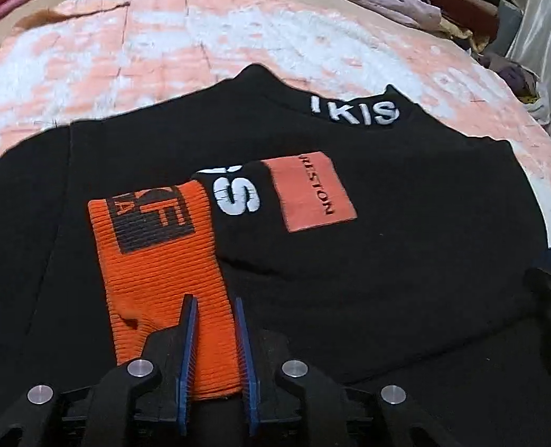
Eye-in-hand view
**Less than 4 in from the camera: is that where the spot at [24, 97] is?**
No.

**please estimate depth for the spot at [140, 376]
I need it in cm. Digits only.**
6.6

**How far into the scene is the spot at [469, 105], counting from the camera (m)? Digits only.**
0.379

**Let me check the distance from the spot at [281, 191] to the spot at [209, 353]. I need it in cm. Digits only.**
8.2

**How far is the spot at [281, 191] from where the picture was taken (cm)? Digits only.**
15.1

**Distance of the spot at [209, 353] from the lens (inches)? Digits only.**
3.8

